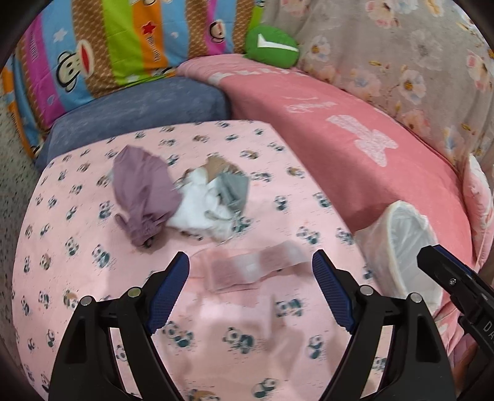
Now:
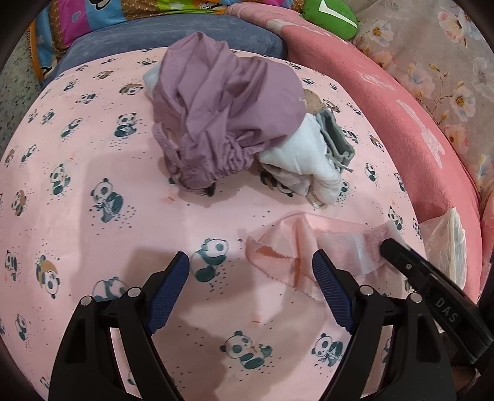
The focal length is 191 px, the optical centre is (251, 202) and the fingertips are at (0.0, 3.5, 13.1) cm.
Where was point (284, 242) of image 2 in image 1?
[195, 269]
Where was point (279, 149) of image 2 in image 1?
[174, 217]
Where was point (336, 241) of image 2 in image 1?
[228, 263]
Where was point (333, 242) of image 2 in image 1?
[225, 264]
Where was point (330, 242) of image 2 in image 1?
[222, 265]
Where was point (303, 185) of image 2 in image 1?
[203, 231]
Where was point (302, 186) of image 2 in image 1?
[203, 232]
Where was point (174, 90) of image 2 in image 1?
[121, 191]
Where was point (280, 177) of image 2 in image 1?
[185, 231]
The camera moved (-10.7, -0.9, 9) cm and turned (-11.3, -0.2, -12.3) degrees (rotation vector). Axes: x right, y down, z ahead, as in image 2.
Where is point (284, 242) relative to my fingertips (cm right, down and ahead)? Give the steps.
In image 1: (195, 269)
Lens distortion: too large to triangulate
Depth by eye ≈ 14.1 cm
Right of the camera ≈ 2.5 cm
Down from the camera ≈ 3.1 cm
From the fingertips = (right, down, depth) - fingertips = (2.5, 3.1, 14.1) - (0.0, 3.5, 13.1) = (2.5, -0.4, 1.0) cm
Would the fingertips close on that exact spot? maybe
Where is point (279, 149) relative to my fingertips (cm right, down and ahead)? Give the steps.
In image 1: (174, 217)
Lens distortion: too large to triangulate
Depth by eye ≈ 11.6 cm
Right of the camera = (x - centre x) · depth / focal length = (279 - 251) · 11.6 / 191 = 1.7 cm
Down from the camera = (y - centre y) · depth / focal length = (149 - 202) · 11.6 / 191 = -3.2 cm
From the fingertips = (right, down, depth) - fingertips = (1.7, -3.2, 11.6) - (0.0, 3.5, 13.1) = (1.7, -6.7, -1.5) cm
Would the fingertips close on that exact spot? no
